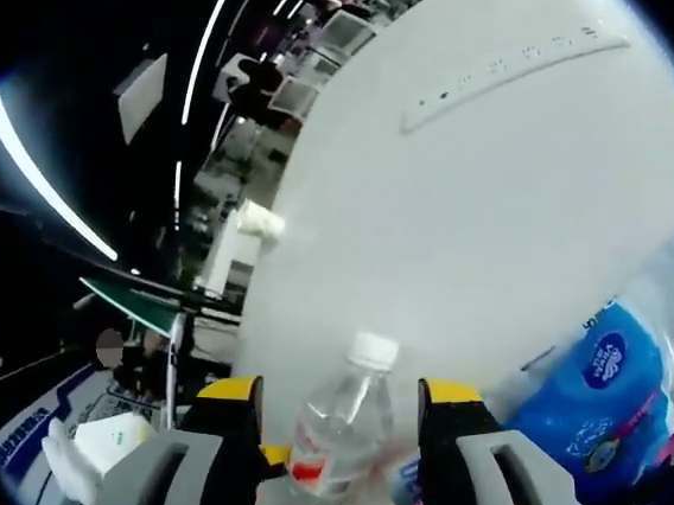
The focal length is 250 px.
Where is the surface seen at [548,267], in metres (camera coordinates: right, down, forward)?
(0.112, 0.006, 0.098)

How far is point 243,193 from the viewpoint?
164.11 inches

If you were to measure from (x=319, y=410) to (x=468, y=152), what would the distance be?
216 millimetres

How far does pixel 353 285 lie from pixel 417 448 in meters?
0.157

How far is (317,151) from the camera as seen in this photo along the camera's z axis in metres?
0.495

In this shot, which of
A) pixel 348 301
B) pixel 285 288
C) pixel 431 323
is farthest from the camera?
pixel 285 288

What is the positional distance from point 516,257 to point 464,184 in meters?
0.073

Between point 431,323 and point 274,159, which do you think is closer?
point 431,323

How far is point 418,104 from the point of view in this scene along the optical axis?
0.249 meters

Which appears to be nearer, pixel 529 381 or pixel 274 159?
pixel 529 381

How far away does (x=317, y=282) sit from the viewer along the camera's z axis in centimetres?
30.0

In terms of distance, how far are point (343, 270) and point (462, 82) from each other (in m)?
0.245

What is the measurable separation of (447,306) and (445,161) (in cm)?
12.1

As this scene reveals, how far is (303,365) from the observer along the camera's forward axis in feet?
0.859

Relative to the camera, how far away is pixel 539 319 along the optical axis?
0.094 meters

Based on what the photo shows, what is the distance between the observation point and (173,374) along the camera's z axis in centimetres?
38.0

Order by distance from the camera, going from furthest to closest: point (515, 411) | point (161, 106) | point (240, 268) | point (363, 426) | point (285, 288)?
point (161, 106), point (240, 268), point (285, 288), point (363, 426), point (515, 411)

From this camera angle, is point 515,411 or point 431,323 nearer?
point 515,411

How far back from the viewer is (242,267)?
6.092ft

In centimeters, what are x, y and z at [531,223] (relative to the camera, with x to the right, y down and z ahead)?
(11.3, -1.9, 11.4)

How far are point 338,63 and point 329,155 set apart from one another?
3006 mm

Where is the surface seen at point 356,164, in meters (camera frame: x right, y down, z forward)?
(0.026, -0.119, 0.324)

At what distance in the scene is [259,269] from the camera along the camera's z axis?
0.544 metres
